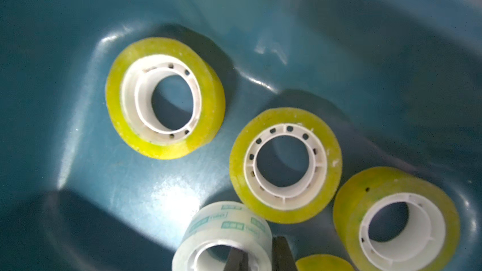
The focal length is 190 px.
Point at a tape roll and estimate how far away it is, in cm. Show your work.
Pixel: (155, 58)
Edges: (113, 124), (213, 70)
Size in pixels = sqrt((213 - 113)^2 + (124 - 70)^2) = 114 px
Physical size ≈ 5.0 cm
Distance from the camera = focal length * physical size / size in pixels = 190 * 5.0 / 114 = 8.3 cm
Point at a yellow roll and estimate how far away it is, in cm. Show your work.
Pixel: (288, 204)
Edges: (254, 212), (319, 118)
Size in pixels = sqrt((319 - 254)^2 + (212 - 118)^2) = 114 px
Physical size ≈ 4.8 cm
Distance from the camera = focal length * physical size / size in pixels = 190 * 4.8 / 114 = 8.0 cm
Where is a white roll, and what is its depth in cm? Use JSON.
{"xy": [224, 223], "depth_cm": 8.8}
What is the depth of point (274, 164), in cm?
10.0
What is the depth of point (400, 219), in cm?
9.8
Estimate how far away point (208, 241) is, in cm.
8.6
